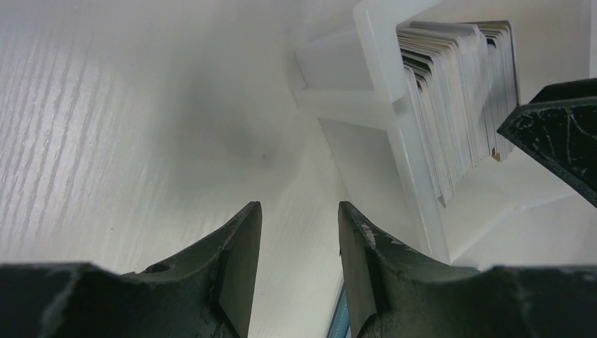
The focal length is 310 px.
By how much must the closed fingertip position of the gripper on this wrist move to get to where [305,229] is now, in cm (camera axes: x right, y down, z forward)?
(0.3, 1.9, 4.4)

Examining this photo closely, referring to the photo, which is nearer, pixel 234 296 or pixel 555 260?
pixel 234 296

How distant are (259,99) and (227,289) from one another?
4.21 inches

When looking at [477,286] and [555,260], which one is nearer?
[477,286]

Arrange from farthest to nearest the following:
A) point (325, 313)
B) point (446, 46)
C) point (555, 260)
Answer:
point (555, 260) > point (325, 313) > point (446, 46)

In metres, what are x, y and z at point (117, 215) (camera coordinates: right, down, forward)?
(-0.089, 0.022, 0.145)

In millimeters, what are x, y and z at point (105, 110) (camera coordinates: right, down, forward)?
(-87, -26, 132)

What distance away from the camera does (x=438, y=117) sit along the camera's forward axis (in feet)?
0.37

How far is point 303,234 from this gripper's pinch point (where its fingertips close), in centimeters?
5.0

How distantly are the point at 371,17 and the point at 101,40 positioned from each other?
0.364ft

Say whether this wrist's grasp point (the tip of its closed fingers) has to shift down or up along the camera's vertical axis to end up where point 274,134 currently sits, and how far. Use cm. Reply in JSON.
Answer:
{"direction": "up", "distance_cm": 3.9}

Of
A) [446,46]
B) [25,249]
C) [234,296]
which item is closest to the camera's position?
[234,296]

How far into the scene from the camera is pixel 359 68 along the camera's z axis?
11.3 cm

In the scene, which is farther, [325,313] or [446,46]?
[325,313]

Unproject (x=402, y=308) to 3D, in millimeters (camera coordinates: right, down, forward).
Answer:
(18, 25, 55)

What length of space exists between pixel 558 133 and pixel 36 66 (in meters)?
0.19

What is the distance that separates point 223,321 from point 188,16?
0.13 m

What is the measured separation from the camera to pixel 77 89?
12.6 centimetres

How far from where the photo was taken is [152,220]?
0.15m

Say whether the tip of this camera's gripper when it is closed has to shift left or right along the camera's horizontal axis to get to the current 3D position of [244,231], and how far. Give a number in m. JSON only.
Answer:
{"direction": "left", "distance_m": 0.018}

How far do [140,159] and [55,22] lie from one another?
62 mm

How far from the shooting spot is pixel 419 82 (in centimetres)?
10.5

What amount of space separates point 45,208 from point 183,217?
0.06m

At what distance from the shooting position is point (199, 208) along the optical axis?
6.34 inches

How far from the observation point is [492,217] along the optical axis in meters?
0.21

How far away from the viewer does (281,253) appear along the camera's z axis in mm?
190

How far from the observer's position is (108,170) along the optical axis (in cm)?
13.9
